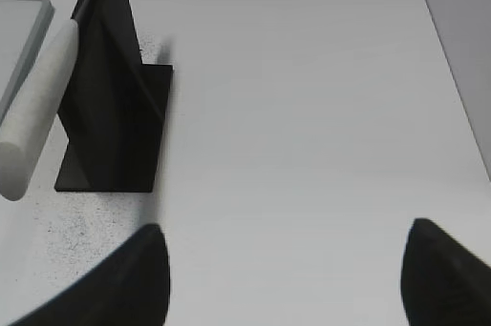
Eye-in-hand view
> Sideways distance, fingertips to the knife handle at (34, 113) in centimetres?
My estimate is 13.2cm to the left.
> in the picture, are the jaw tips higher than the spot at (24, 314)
Yes.
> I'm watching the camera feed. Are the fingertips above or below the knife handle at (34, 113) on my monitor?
In the picture, the fingertips are below the knife handle at (34, 113).
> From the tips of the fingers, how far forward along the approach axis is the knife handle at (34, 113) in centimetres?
14.2cm or so.
